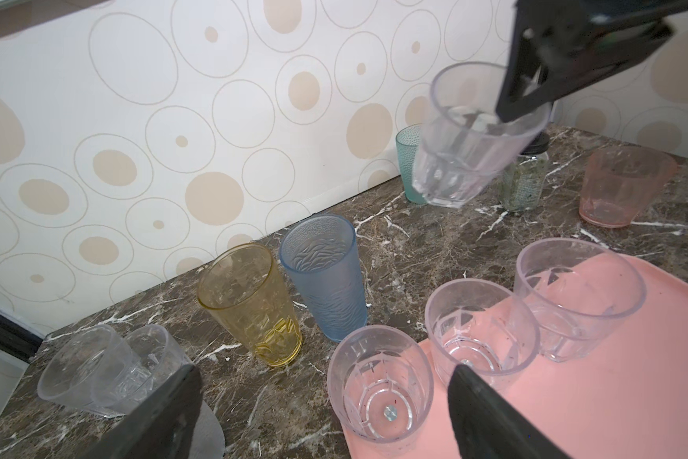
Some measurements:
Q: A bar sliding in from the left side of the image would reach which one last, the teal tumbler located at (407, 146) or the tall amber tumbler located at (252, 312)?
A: the teal tumbler
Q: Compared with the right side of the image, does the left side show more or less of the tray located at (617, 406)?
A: less
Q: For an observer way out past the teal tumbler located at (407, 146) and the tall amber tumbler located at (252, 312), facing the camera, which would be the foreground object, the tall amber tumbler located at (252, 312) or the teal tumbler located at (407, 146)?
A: the teal tumbler
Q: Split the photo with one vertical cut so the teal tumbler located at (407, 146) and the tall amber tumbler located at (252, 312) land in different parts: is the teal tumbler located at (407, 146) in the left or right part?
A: right
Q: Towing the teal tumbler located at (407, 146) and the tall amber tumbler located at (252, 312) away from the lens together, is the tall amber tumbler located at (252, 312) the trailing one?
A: yes
